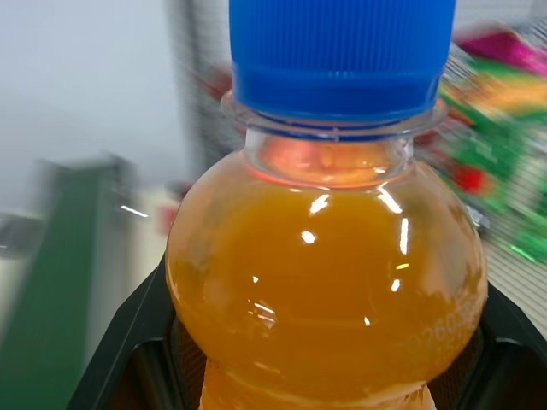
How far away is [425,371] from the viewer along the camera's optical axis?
0.061 meters

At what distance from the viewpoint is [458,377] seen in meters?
0.066

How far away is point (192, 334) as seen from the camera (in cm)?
6.3

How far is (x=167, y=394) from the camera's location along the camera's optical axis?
0.065 m

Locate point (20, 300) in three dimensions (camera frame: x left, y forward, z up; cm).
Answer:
(21.8, 28.9, -8.2)

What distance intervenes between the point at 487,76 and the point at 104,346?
407 millimetres

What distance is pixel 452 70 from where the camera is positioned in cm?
36.6

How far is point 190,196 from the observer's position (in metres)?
0.074

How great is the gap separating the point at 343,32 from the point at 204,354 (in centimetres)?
6.3

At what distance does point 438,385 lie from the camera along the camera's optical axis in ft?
0.233

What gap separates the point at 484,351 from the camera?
63 millimetres

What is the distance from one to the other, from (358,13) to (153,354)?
2.66 inches

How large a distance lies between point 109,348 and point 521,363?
0.074 metres

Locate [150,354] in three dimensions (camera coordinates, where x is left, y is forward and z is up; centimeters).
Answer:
(2.2, 6.1, -2.7)

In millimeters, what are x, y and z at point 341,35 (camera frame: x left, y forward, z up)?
(-11, 55, 28)

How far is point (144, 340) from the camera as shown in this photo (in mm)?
61
